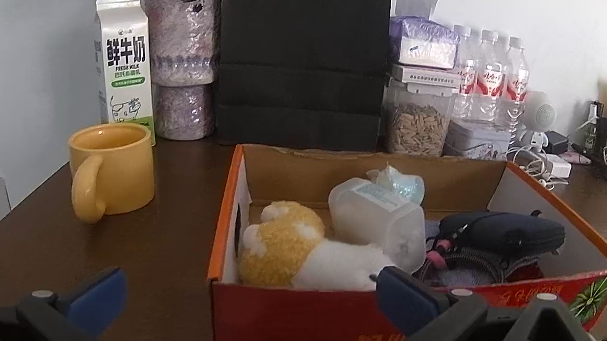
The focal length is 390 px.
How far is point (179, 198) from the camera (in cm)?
45.3
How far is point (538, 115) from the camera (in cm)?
60.4
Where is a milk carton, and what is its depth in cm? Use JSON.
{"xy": [122, 46], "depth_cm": 52.2}
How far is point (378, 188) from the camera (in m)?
0.318
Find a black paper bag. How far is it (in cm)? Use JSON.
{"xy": [305, 11], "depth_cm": 54.5}
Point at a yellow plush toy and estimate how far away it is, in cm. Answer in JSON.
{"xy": [285, 250], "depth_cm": 26.3}
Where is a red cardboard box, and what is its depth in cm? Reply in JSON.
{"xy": [259, 323], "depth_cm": 21.2}
